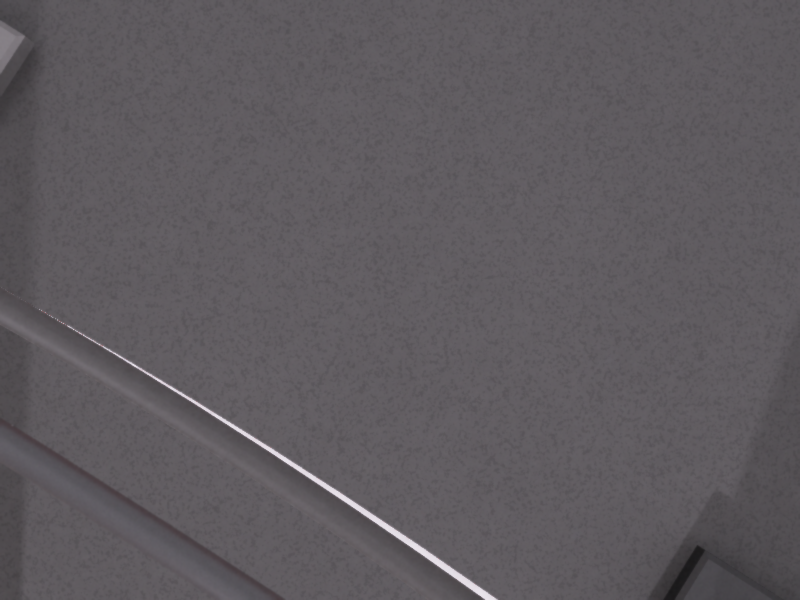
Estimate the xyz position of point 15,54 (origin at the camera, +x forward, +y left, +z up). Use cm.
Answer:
(40.9, 14.2, 9.1)

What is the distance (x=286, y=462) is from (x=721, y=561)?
0.662 ft

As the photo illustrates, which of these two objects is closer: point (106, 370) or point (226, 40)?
point (106, 370)

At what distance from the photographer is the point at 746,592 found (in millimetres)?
398

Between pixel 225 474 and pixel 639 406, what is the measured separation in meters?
0.157

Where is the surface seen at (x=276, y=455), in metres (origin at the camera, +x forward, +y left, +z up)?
(0.270, 0.030, -0.038)

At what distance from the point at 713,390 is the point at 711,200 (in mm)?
72

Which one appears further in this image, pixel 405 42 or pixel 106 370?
pixel 405 42

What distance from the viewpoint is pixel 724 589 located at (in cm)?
39.8

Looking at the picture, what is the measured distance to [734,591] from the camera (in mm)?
398

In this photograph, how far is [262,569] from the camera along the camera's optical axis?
413mm

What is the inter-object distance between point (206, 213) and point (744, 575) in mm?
239

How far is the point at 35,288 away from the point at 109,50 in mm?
95

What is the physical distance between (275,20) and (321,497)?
225 millimetres

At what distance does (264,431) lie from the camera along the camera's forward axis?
0.415m

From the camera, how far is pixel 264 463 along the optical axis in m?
0.260

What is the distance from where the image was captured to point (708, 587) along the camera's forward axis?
0.398 meters

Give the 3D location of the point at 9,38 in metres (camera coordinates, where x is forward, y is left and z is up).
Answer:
(0.406, 0.143, 0.096)

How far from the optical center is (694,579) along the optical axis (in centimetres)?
39.8

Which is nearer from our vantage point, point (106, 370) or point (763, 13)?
point (106, 370)

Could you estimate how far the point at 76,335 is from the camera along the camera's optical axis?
259 mm
